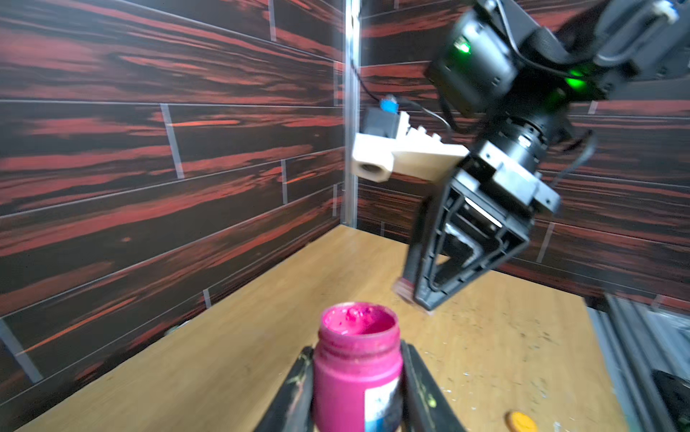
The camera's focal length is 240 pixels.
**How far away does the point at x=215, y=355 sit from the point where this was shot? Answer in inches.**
16

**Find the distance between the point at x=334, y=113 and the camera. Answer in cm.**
71

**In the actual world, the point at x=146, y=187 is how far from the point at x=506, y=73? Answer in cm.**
47

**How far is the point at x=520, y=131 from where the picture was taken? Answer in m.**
0.19

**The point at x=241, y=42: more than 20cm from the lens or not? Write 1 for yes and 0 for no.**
1

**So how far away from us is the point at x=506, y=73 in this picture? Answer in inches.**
7

